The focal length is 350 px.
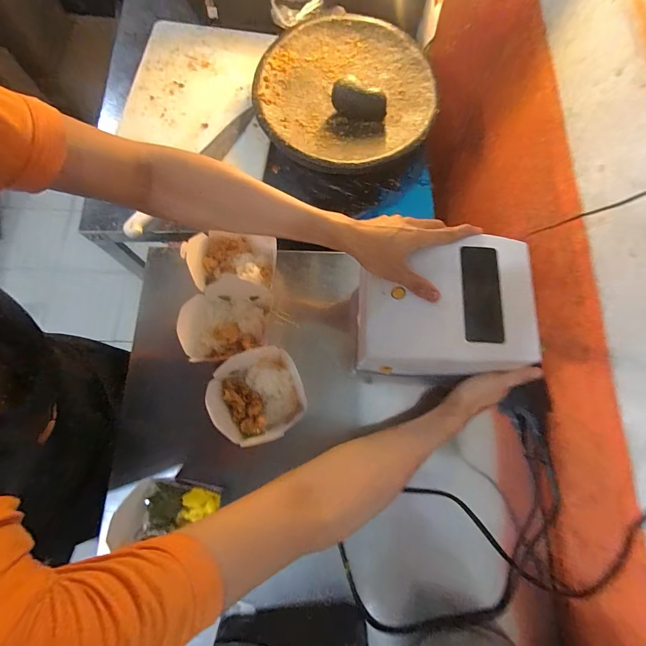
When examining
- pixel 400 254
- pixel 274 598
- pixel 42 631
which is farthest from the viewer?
pixel 274 598

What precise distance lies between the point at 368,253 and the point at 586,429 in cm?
37.2

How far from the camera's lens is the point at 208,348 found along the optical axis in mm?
516

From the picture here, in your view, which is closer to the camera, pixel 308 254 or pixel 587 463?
pixel 587 463

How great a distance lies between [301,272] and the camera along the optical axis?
0.609m

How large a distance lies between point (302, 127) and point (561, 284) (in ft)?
1.665

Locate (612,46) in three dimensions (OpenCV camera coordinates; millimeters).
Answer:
(371, -354, 443)

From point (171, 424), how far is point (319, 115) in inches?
24.32

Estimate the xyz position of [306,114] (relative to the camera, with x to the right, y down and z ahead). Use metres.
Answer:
(-0.031, -0.390, 0.647)

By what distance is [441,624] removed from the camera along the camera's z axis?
483mm

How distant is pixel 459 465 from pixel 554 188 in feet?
1.854

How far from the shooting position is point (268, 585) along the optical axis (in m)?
0.502

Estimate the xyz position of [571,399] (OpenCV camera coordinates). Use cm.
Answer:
(34.7, 10.6, 48.2)

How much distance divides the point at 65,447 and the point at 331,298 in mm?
464

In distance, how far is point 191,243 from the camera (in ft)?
1.668

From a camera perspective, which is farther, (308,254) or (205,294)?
(308,254)

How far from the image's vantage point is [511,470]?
799 millimetres

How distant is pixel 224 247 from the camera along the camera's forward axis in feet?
1.805

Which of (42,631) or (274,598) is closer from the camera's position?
(42,631)

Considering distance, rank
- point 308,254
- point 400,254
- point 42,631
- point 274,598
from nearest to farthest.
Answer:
point 42,631 → point 400,254 → point 274,598 → point 308,254

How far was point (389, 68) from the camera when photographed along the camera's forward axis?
0.674 meters

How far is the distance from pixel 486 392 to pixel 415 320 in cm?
13.9

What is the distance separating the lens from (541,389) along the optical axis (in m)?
0.536
